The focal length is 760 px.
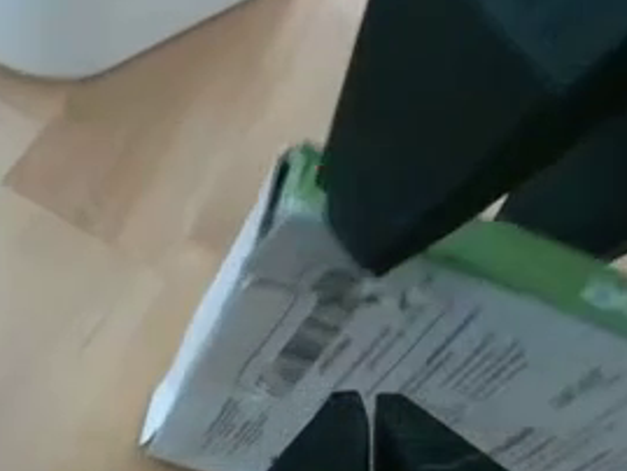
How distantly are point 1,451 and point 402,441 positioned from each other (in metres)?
0.10

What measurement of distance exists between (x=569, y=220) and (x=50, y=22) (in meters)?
0.12

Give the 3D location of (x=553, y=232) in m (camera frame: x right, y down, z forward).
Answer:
(0.039, 0.000, 0.125)

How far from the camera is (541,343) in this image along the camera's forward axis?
108mm

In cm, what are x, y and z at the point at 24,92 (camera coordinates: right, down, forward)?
(-7.2, -3.5, 18.9)

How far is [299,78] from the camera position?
0.740ft

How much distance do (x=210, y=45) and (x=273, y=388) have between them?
12.5 cm

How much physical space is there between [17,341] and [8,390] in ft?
0.04

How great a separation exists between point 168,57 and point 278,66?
3.3 cm

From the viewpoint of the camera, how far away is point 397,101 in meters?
0.08

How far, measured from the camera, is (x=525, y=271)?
103 millimetres

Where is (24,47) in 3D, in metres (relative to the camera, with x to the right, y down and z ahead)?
(-0.068, -0.044, 0.181)

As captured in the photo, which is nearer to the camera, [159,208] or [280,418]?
[280,418]

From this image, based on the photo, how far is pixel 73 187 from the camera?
0.18 m

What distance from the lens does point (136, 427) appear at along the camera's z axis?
16.0 centimetres

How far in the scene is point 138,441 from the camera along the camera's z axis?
0.520 ft

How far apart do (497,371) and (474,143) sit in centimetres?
5.1

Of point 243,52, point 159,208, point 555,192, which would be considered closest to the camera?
point 555,192

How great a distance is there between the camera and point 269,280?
0.341 ft

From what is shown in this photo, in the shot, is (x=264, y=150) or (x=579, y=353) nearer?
(x=579, y=353)

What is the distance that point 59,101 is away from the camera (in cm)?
19.1

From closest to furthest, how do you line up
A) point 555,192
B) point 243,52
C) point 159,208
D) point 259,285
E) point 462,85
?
point 462,85 < point 259,285 < point 555,192 < point 159,208 < point 243,52

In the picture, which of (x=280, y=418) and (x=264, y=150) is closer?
(x=280, y=418)
